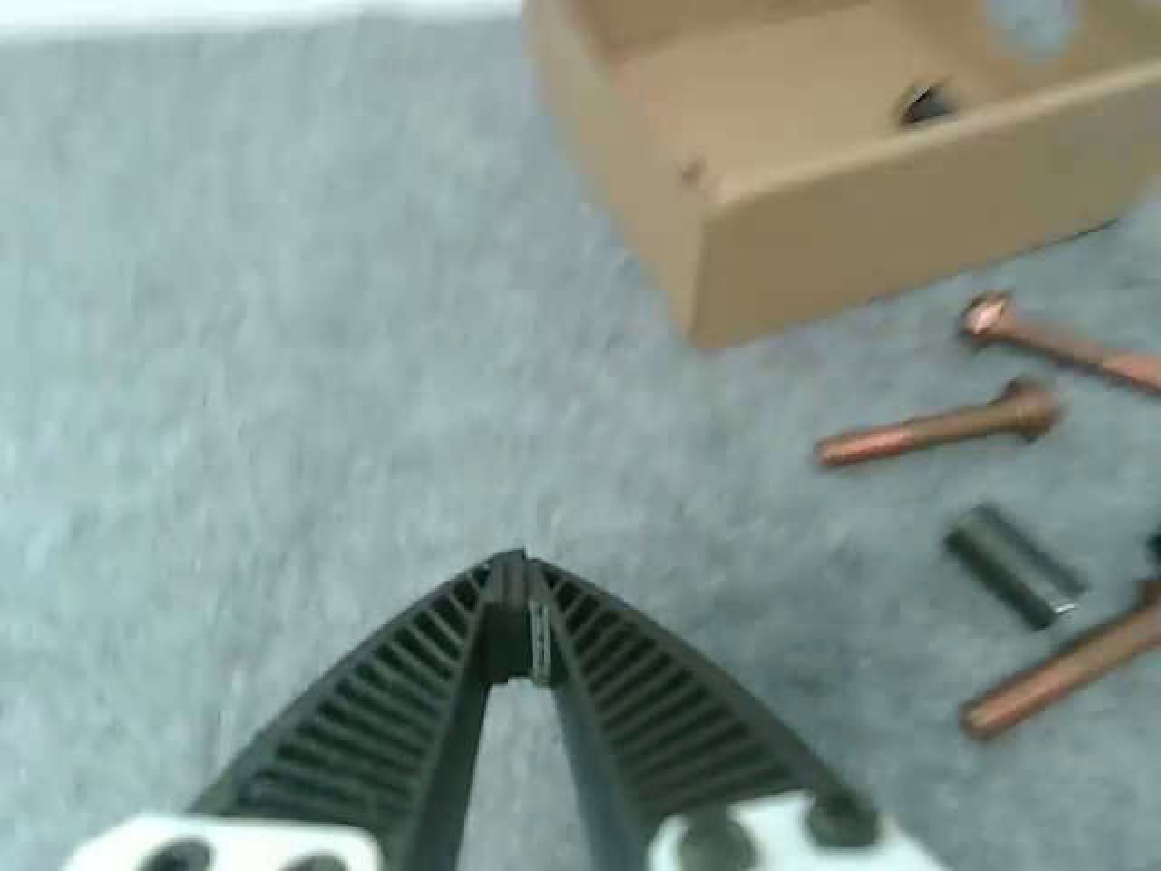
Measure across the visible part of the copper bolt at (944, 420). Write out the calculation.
Physical size ~ 6.5 cm
Opposite edges: (843, 434), (1060, 405)
Apparent size = sqrt((1060 - 843)**2 + (434 - 405)**2) = 219 px
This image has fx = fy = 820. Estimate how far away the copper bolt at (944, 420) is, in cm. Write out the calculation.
Distance = focal length * physical size / apparent size = 820 * 6.5 / 219 = 24.3 cm
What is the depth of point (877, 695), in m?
0.219
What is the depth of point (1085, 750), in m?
0.210
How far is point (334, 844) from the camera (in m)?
0.072
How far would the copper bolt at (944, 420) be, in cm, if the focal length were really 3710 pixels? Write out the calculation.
Distance = focal length * physical size / apparent size = 3710 * 6.5 / 219 = 110.1 cm
